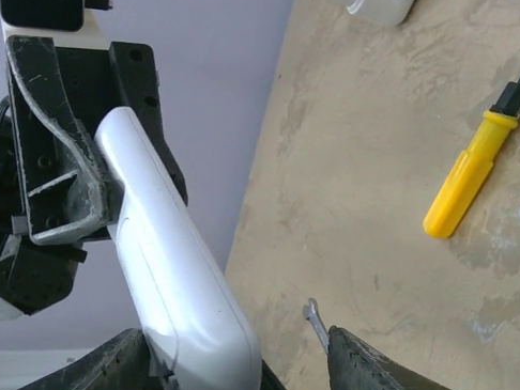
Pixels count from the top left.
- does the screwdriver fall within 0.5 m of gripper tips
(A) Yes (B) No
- A
